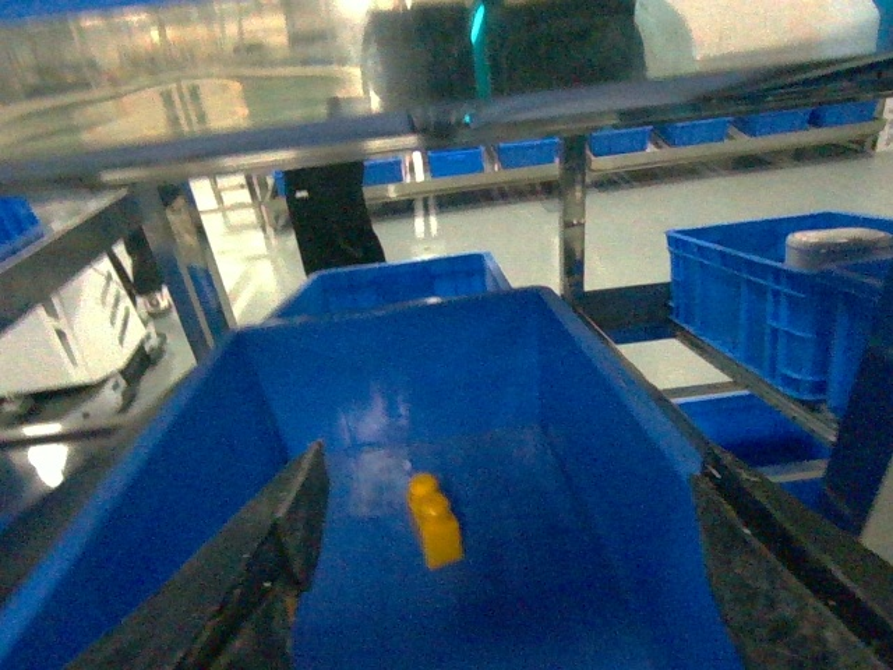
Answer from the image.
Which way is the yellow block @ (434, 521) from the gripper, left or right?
Easy: left.
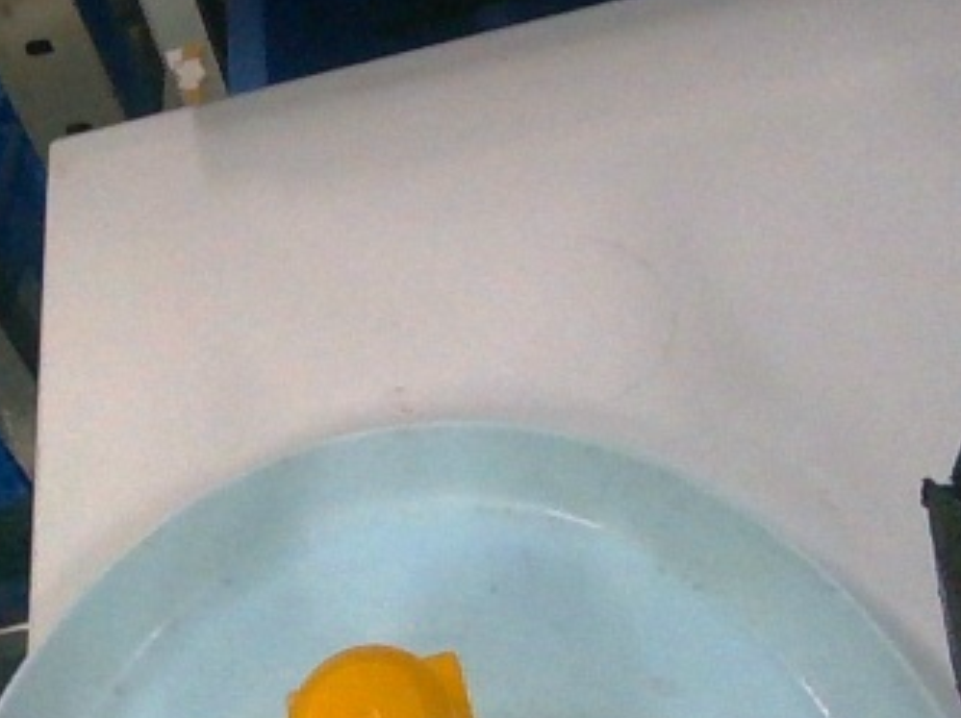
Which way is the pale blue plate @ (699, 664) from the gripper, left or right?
Easy: right.
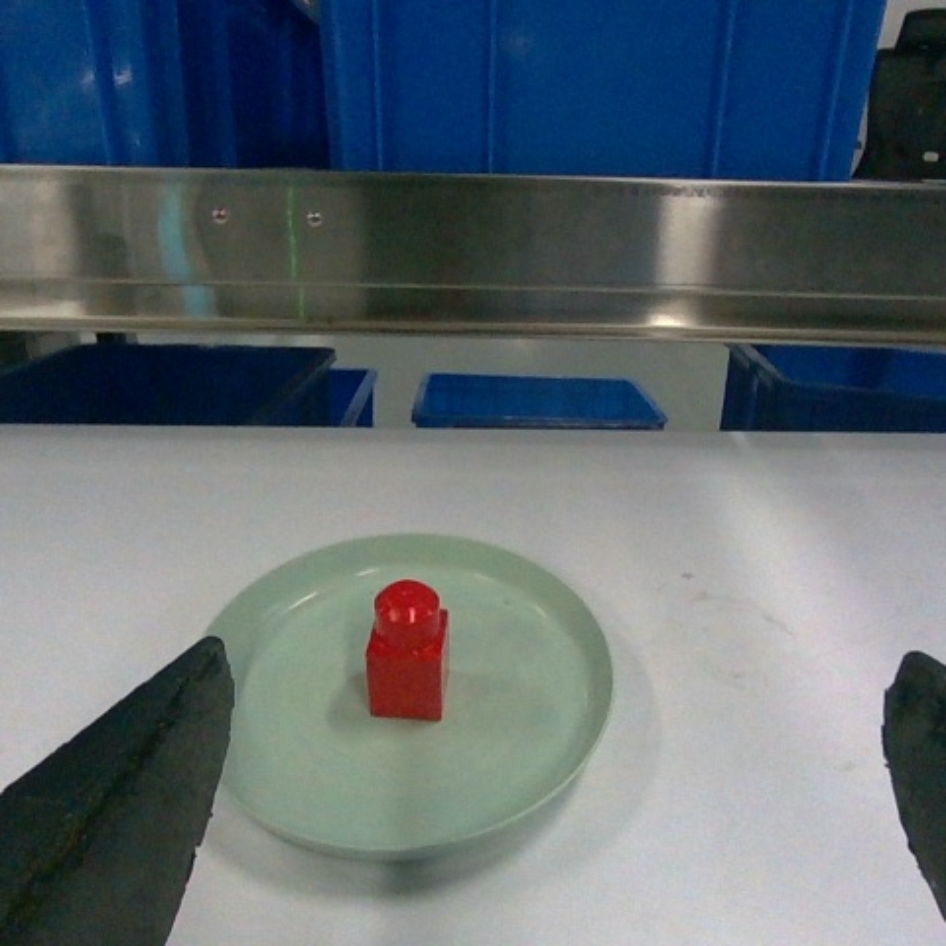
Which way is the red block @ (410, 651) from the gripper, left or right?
Easy: left.
